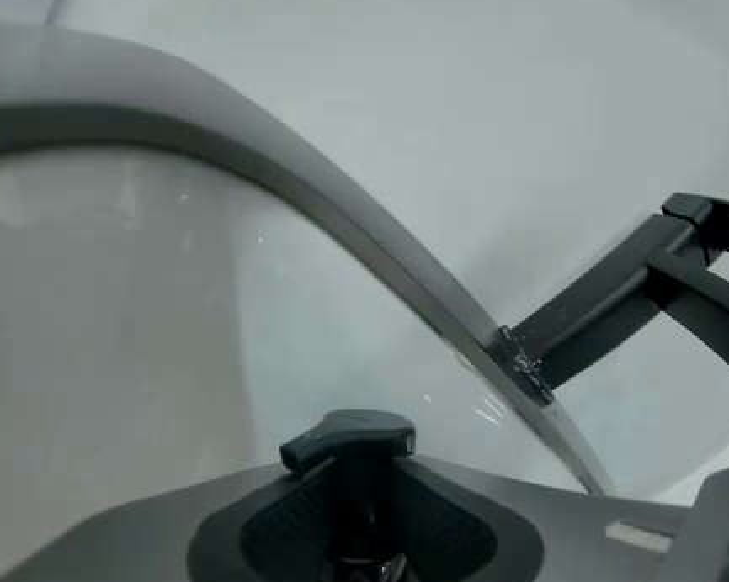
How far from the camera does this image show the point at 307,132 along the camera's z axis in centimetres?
19.0

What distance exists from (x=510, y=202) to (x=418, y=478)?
19.9cm

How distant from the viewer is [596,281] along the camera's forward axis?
138 mm

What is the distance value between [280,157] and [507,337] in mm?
176

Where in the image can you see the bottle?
(361, 555)

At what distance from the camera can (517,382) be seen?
12.8cm

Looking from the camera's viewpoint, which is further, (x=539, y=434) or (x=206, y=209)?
(x=539, y=434)

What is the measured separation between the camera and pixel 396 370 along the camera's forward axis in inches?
4.70

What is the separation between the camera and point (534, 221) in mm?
182

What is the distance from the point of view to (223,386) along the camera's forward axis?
11.2cm

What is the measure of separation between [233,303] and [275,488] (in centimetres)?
7.9

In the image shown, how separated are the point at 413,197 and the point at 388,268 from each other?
107 mm

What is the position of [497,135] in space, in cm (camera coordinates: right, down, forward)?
(9.6, -11.8, 16.7)

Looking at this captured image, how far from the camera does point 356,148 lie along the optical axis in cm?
19.0

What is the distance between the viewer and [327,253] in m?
0.110

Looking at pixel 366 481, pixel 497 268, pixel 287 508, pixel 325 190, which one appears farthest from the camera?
pixel 497 268

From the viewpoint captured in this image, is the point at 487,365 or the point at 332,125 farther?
the point at 332,125

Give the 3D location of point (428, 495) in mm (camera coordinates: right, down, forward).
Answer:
(20, 62, 61)
